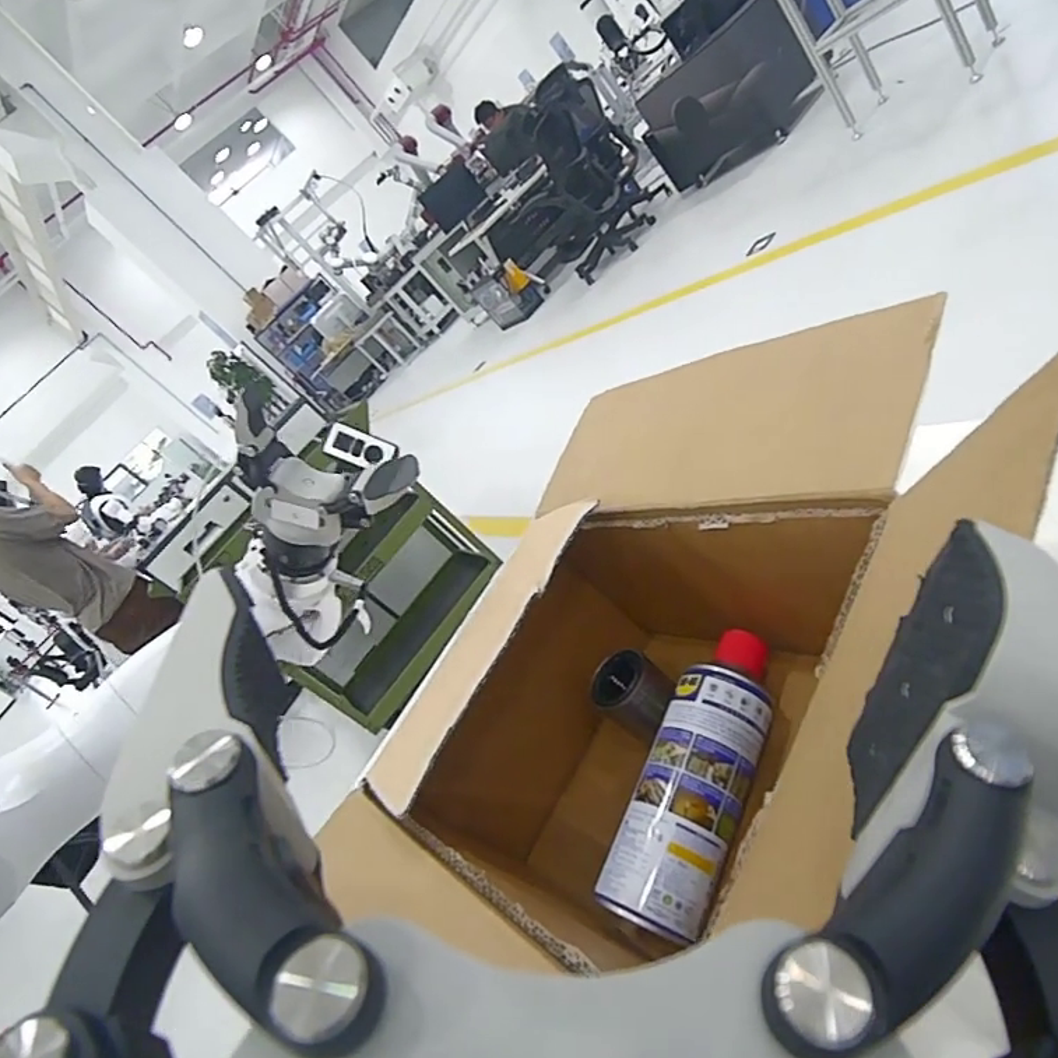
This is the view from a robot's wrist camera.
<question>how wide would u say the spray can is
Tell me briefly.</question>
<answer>The spray can: about 65mm.</answer>
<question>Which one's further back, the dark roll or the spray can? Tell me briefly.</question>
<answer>It's the dark roll.</answer>
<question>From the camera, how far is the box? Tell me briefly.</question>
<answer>I'd estimate 392mm.</answer>
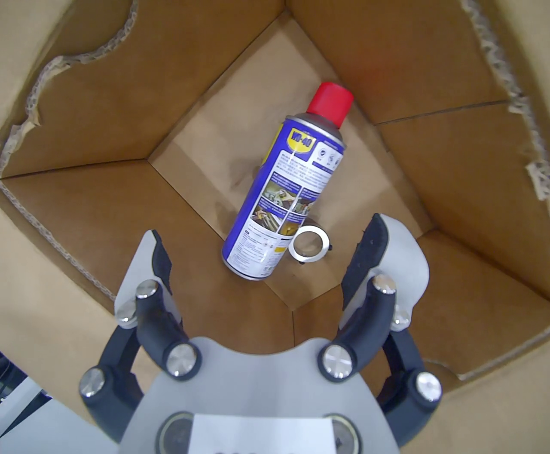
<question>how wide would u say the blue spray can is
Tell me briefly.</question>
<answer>The blue spray can: about 60mm.</answer>
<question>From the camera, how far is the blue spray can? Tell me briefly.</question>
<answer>I'd estimate 178mm.</answer>
